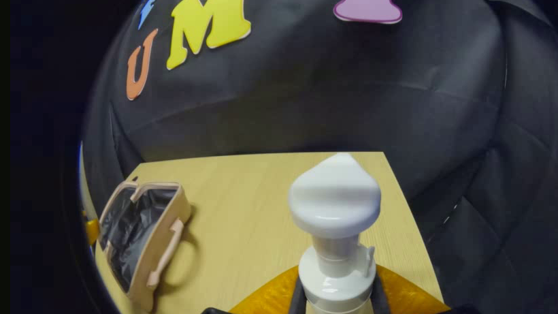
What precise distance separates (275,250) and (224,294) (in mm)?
123

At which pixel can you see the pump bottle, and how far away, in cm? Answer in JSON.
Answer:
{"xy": [335, 248], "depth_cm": 7.9}

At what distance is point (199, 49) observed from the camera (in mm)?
581

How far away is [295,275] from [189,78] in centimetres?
69.5

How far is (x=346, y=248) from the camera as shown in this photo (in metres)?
0.079

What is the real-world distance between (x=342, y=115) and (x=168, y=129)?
58.7 centimetres

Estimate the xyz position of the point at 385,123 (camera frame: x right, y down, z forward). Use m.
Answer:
(0.300, -0.120, 0.591)

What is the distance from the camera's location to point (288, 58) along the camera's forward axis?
22.14 inches

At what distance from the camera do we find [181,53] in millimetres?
592

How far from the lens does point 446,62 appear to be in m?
0.458

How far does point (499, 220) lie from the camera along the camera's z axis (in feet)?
1.360

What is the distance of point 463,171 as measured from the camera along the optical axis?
0.591 m

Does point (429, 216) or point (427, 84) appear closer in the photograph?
point (427, 84)

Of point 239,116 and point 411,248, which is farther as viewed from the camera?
point 239,116

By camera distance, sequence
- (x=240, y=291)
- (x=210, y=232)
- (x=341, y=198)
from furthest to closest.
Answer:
(x=210, y=232), (x=240, y=291), (x=341, y=198)

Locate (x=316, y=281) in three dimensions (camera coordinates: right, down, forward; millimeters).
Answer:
(16, 71, 96)

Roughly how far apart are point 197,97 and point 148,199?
1.193 feet

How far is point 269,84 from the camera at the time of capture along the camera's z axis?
60.7 cm
